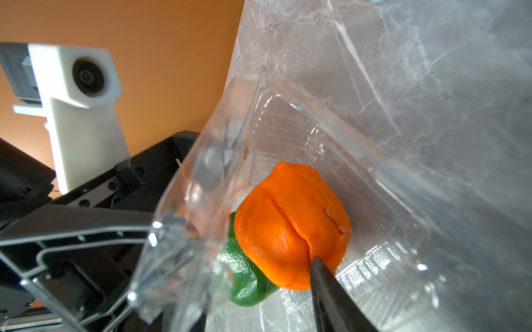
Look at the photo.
What is the current distance between the fingertips and the green fruit seen at (x=253, y=287)? In cm, please. Leave out the unit. 5.0
